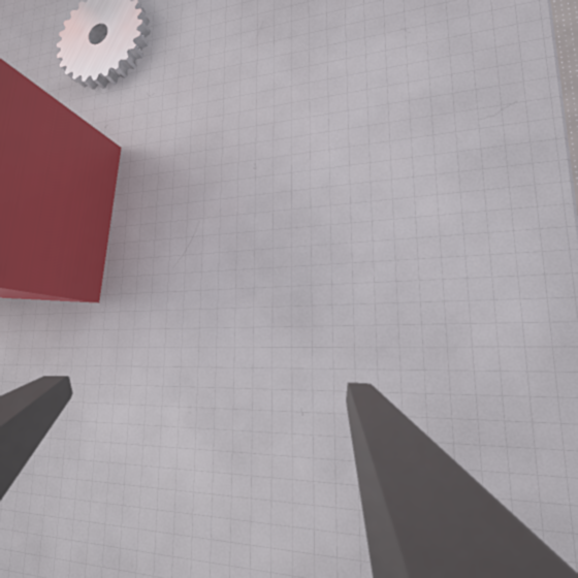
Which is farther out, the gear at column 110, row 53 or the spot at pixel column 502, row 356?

the gear at column 110, row 53

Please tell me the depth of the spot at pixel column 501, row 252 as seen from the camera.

15.0 centimeters

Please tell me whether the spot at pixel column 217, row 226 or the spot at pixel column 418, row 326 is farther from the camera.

the spot at pixel column 217, row 226

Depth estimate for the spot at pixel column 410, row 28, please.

17.5 centimeters

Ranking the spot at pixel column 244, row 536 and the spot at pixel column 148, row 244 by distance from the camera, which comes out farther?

the spot at pixel column 148, row 244

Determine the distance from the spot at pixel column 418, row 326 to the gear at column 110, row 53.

22.1 centimeters

